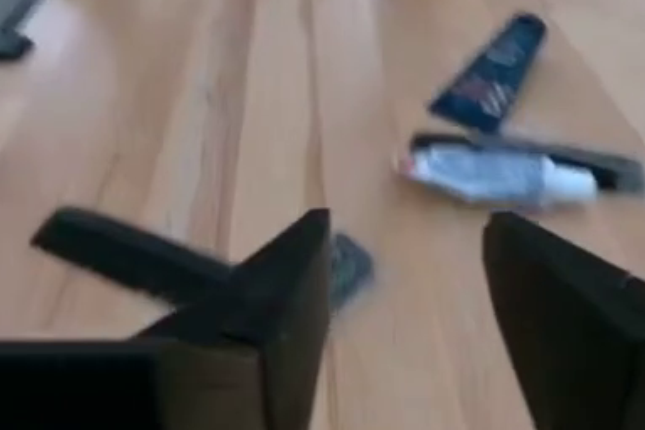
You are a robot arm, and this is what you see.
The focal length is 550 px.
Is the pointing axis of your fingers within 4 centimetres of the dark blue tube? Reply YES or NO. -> NO
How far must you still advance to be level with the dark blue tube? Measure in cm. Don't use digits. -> twenty-six centimetres
